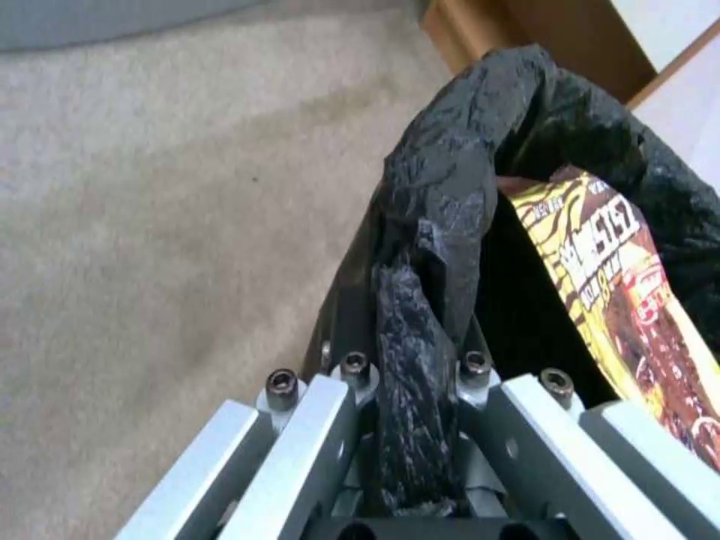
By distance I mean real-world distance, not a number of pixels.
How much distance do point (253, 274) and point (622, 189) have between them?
0.361 m

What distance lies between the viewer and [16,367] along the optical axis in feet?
0.986

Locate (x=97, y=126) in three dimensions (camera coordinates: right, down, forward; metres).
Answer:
(-0.289, -0.121, 0.399)

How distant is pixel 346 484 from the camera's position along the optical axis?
0.091m

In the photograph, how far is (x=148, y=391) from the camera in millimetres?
340

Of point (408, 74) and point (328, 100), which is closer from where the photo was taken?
point (328, 100)

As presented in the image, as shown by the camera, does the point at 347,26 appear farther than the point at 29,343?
Yes

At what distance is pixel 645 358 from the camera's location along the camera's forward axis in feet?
0.510

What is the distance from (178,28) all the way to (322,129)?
0.217m

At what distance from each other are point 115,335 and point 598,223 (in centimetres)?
38.6

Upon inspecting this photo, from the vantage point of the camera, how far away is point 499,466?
0.085m

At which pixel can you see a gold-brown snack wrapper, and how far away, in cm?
(622, 300), 16.2 cm

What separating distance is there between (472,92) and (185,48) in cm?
49.1

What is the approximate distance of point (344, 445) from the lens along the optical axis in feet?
0.281

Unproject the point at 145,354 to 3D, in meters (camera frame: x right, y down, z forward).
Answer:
(-0.206, 0.057, 0.350)

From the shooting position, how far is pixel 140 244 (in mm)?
381

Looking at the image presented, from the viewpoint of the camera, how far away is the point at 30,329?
312mm

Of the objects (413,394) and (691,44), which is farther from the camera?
(691,44)
